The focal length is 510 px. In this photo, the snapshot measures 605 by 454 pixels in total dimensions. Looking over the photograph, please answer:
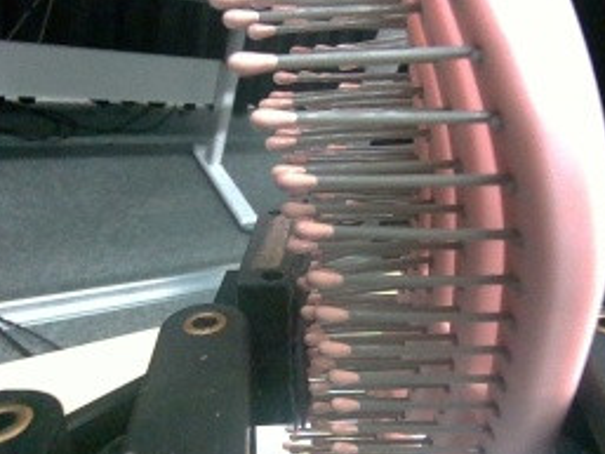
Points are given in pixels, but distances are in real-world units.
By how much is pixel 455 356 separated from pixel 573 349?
15 millimetres

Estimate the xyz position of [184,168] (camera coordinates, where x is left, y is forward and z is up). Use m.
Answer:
(0.413, 1.834, 0.208)

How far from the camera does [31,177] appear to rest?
1.56m

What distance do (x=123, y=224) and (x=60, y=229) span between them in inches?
6.54

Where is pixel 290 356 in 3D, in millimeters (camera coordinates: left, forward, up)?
(2, 86, -22)

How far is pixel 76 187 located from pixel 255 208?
553mm

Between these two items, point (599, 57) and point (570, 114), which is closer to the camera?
point (570, 114)

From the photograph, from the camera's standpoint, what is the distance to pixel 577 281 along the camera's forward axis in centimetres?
5.7

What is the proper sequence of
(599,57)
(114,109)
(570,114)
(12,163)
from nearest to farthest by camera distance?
(570,114) < (599,57) < (12,163) < (114,109)

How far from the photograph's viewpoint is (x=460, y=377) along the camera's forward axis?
0.07 m

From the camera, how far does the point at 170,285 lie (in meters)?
1.35

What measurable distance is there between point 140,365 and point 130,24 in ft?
5.07

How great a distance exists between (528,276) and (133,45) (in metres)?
1.87

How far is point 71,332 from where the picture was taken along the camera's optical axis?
1.17m

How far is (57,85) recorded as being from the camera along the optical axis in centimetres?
148.4

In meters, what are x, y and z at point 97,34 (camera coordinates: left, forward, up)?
(0.646, 1.649, 0.612)

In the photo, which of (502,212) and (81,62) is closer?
(502,212)

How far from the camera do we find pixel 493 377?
0.07m

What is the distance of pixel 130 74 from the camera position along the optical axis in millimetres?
1559

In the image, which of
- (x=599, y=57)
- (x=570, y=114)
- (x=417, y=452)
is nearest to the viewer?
(x=570, y=114)

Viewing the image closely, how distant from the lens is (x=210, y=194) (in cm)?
174.9

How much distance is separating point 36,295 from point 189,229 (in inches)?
18.55

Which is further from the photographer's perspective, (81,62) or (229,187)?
(229,187)
